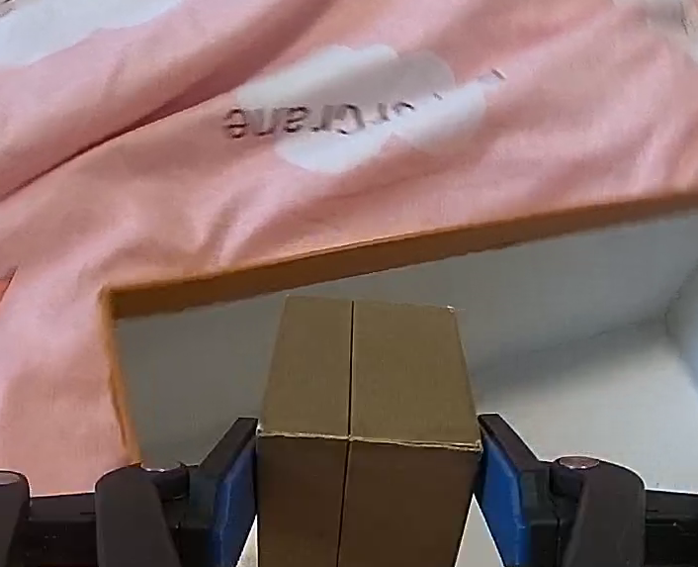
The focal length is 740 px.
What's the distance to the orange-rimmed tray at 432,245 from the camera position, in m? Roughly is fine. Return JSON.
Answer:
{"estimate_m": 0.26}
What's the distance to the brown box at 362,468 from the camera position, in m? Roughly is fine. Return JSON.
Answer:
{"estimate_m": 0.13}
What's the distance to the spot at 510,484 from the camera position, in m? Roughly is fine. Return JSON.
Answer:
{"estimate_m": 0.11}
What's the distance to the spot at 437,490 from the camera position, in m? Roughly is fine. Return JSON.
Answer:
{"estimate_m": 0.13}
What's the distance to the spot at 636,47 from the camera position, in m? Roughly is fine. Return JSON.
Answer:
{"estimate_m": 0.47}
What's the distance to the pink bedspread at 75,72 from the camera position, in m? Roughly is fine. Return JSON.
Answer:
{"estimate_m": 0.35}
